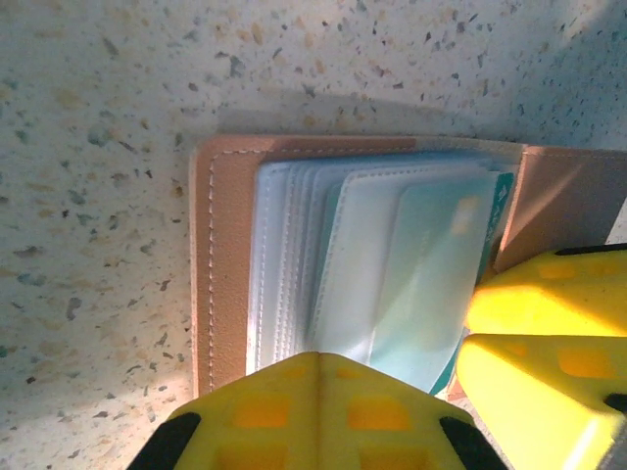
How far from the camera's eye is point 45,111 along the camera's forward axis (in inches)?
2.36

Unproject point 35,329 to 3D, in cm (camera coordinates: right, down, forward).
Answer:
(-5.3, 1.8, 7.2)

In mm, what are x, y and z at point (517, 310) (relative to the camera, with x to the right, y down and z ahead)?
(67, 25, 124)

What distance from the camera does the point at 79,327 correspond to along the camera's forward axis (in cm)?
7.6

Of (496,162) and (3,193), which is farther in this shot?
(496,162)

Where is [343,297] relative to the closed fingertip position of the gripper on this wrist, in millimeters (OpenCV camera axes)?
(6, -19, 2)

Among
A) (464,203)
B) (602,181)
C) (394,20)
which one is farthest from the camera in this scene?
(602,181)

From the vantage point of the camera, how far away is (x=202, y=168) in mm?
73

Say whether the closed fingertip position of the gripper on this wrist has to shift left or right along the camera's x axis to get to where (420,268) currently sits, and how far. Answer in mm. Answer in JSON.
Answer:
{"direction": "right", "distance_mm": 29}

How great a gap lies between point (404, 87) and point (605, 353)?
0.259 feet

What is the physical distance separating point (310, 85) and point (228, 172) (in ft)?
0.09

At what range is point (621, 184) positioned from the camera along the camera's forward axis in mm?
145

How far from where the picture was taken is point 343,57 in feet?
0.28

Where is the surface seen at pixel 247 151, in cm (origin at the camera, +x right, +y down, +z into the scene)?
(-1.3, -1.6, 7.5)

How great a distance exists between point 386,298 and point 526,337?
3.7 cm

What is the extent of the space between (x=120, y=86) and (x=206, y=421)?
2.27 inches

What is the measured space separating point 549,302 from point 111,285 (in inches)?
4.77

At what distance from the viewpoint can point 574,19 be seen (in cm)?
12.1

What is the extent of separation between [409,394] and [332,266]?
32mm

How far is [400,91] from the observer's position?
0.314ft

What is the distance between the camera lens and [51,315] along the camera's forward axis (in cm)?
7.2

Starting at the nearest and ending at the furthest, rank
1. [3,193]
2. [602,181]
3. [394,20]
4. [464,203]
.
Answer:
[3,193] < [394,20] < [464,203] < [602,181]

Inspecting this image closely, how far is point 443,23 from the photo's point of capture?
9.5 cm

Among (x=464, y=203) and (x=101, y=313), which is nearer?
(x=101, y=313)

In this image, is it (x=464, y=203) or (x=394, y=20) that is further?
(x=464, y=203)

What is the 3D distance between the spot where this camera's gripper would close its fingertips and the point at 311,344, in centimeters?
0.7

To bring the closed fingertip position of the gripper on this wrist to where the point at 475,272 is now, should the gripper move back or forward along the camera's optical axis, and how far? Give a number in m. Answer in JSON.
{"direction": "forward", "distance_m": 0.032}
